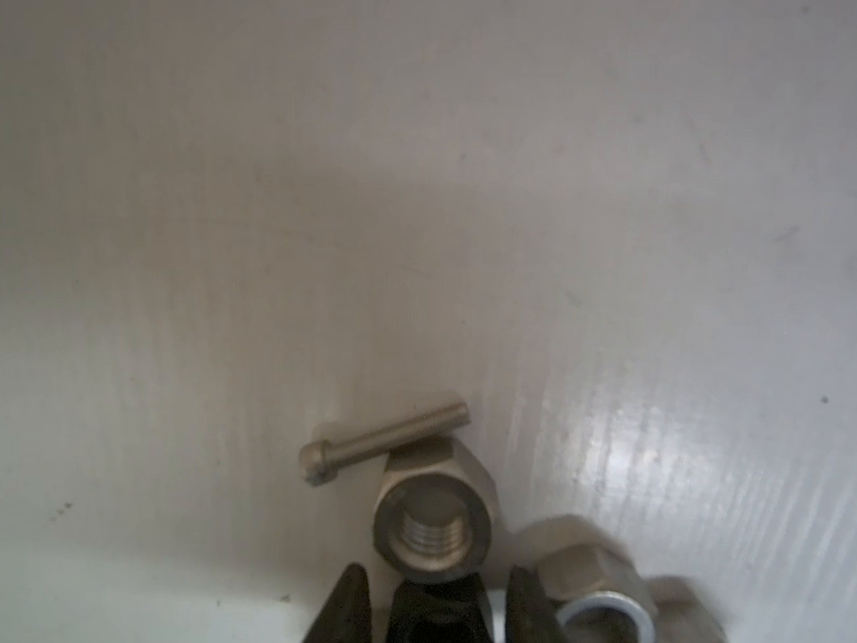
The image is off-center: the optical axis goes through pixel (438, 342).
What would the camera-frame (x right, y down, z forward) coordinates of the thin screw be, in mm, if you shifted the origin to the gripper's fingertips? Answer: [-11, -33, -4]
